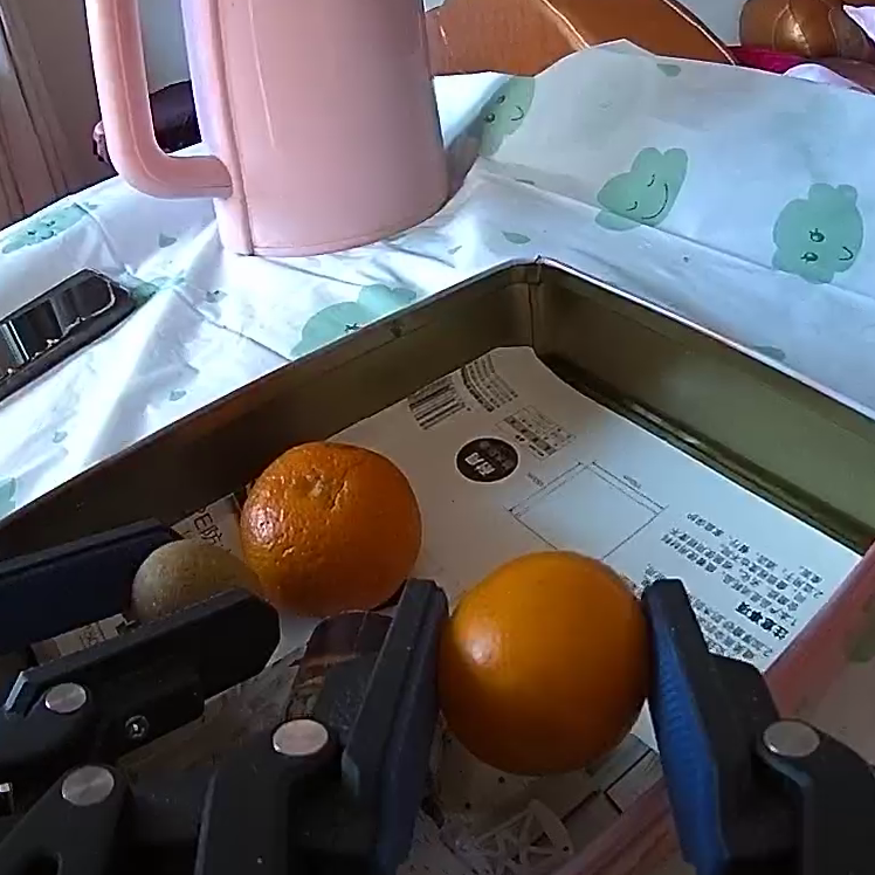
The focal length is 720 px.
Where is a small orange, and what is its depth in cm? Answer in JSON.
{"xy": [330, 521], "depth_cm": 16.2}
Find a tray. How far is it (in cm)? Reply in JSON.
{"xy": [831, 462], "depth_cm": 18.1}
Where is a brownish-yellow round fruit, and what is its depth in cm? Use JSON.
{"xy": [180, 573], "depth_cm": 12.9}
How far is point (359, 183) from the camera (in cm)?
35.1
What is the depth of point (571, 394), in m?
0.247
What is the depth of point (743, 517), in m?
0.198
